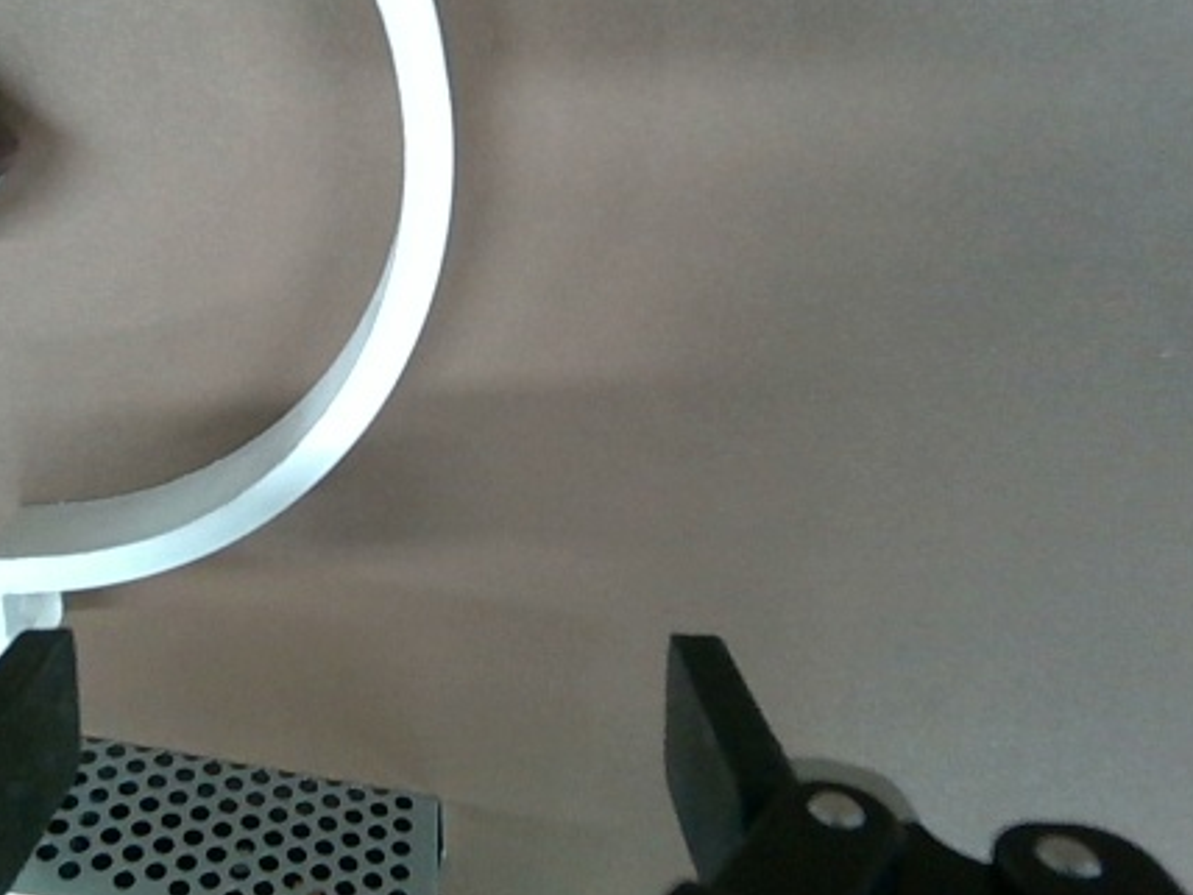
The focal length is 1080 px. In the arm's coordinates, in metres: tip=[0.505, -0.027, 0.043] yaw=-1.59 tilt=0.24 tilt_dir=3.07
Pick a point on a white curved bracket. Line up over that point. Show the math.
White curved bracket: at (79, 545)
Spot straight below the gripper: (388, 525)
Gap right in the image ~ -0.053 m
Gap up in the image ~ 0.008 m
Image right, in the arm's axes = (cos(yaw), sin(yaw)) = (cos(-1.59), sin(-1.59)) = (-0.019, -1.000)
Image up, in the arm's axes = (-sin(yaw), cos(yaw)) = (1.000, -0.019)
Move = gap right * image right + gap up * image up = -0.053 * (-0.019, -1.000) + 0.008 * (1.000, -0.019) = (0.009, 0.053) m
New position = tip + move = (0.505, -0.027) + (0.009, 0.053) = (0.514, 0.026) m
Length of the move = sqrt(0.009**2 + 0.053**2) = 0.054 m
Already lined up (within 0.02 m)? 0.054 >= 0.02, so no
